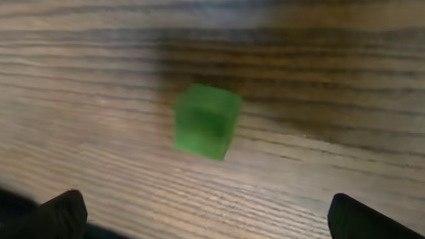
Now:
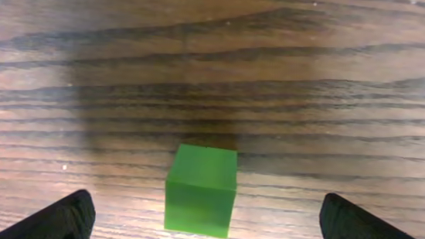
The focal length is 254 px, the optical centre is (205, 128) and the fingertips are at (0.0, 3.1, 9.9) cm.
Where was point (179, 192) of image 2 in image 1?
[185, 115]
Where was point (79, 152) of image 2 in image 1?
[113, 88]
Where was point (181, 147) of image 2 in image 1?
[191, 85]
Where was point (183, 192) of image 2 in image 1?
[188, 115]
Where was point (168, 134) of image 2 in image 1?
[183, 75]
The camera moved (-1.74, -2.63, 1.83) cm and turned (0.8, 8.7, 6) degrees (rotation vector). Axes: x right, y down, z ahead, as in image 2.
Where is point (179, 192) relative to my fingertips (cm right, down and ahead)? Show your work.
Same point in image 1: (185, 115)
Lens distortion: small
Corrected for the turn = (185, 115) rotated by (-0.8, -8.7, -6) degrees = (144, 123)
Disparity in y = 123 − 192 = -69 px
Pixels from centre = 123 − 128 = -5 px
Depth = (focal length × move down − pixels from centre × move ahead) / disparity = (254 × (-2.63) − (-5) × 1.83) / (-69) = (-668.02 − (-9.15)) / (-69) = -658.87 / (-69) = 9.5 cm
Right of the camera = (x − centre x) × depth / focal length = (179 − 205) × 9.5 / 254 = -1.0 cm
Down from the camera = (y − centre y) × depth / focal length = (192 − 128) × 9.5 / 254 = 2.4 cm
Offset = (right, down, depth) − fingertips = (-1.0, 2.4, 9.5) − (0.0, 3.1, 9.9) = (-1.0, -0.7, -0.4) cm
Between the fingers? yes
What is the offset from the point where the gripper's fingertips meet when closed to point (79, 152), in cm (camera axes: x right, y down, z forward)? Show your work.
Same point in image 1: (113, 88)
Lens distortion: small
Corrected for the turn = (113, 88) rotated by (-0.8, -8.7, -6) degrees = (63, 102)
Disparity in y = 102 − 152 = -50 px
Pixels from centre = 102 − 128 = -26 px
Depth = (focal length × move down − pixels from centre × move ahead) / disparity = (254 × (-2.63) − (-26) × 1.83) / (-50) = (-668.02 − (-47.58)) / (-50) = -620.44 / (-50) = 12.4 cm
Right of the camera = (x − centre x) × depth / focal length = (79 − 205) × 12.4 / 254 = -6.2 cm
Down from the camera = (y − centre y) × depth / focal length = (152 − 128) × 12.4 / 254 = 1.2 cm
Offset = (right, down, depth) − fingertips = (-6.2, 1.2, 12.4) − (0.0, 3.1, 9.9) = (-6.2, -1.9, 2.5) cm
Between the fingers? no
